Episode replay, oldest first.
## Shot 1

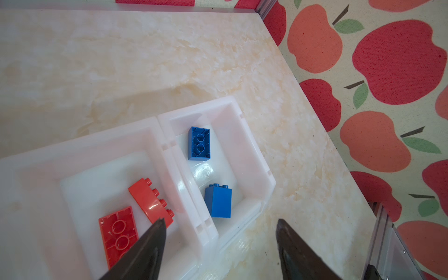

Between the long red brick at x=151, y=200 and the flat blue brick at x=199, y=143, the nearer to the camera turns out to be the long red brick.
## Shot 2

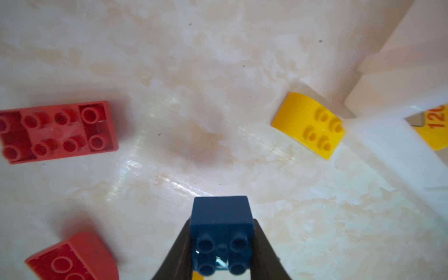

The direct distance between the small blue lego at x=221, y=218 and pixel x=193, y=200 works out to 0.07 m.
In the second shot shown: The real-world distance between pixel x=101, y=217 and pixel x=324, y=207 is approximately 0.22 m.
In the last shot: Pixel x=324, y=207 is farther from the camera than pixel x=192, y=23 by 0.05 m.
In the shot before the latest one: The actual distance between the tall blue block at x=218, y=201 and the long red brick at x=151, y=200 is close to 0.09 m.
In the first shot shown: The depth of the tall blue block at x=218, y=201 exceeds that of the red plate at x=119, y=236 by 0.05 m.
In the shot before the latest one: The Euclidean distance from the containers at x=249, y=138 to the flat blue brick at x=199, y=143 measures 0.08 m.
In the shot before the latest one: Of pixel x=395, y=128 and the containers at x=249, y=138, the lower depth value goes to the containers at x=249, y=138.
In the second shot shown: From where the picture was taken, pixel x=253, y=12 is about 0.12 m away.
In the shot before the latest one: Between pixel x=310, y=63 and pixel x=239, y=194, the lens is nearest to pixel x=239, y=194.
